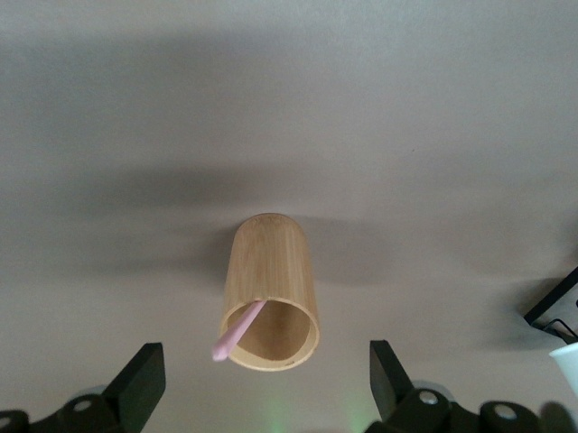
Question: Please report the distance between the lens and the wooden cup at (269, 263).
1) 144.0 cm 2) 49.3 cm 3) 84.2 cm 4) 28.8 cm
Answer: 4

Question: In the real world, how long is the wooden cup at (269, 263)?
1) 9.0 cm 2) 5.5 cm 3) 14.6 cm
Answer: 3

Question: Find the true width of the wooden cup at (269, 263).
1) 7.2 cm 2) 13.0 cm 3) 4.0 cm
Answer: 1

